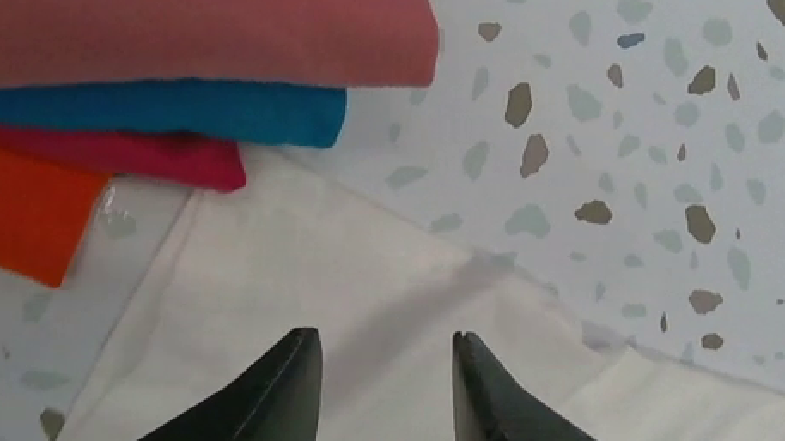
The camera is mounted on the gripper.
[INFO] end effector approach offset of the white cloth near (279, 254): 83 mm
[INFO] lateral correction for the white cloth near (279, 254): left
